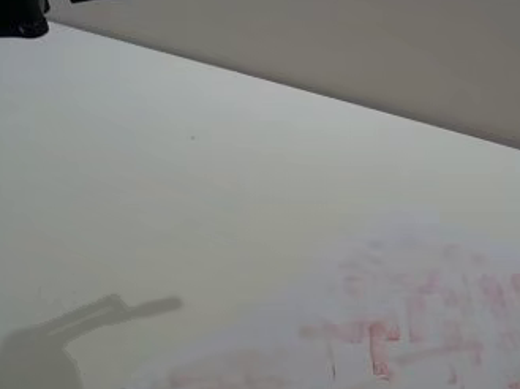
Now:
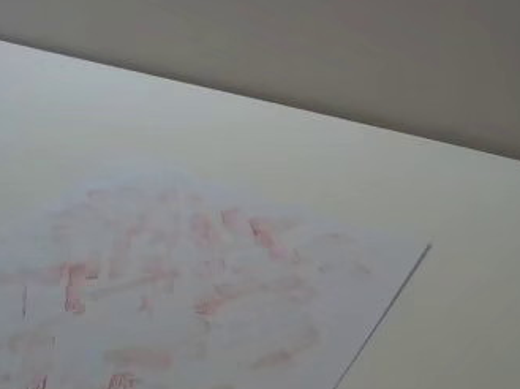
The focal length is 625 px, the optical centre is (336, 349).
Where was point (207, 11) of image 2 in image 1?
[479, 60]
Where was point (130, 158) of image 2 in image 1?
[403, 208]
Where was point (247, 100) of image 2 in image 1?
[506, 151]
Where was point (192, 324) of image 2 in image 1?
out of view
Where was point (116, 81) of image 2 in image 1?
[370, 123]
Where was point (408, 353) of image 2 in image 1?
out of view
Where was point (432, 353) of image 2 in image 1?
out of view
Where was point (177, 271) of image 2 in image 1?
[479, 341]
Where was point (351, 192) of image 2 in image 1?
out of view
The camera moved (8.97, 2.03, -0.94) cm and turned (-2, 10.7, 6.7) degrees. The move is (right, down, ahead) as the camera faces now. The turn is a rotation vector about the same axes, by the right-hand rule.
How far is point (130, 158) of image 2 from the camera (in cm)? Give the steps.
Match in image 1: (403, 208)
Lens distortion: small
Corrected for the turn = (403, 208) rotated by (2, -10.7, -6.7) degrees = (268, 185)
Parallax in x = 268 - 130 = 138 px
Pixels from centre = 268 - 336 = -68 px
Depth = (focal length * move right - pixels from centre * move ahead) / parallax = (625 * 8.97 - (-68) * (-0.94)) / 138 = (5606.25 - 63.92) / 138 = 5542.33 / 138 = 40.2 cm
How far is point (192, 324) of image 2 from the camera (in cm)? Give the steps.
Match in image 1: out of view, so can't triangulate
Depth by eye ~ 28.2 cm
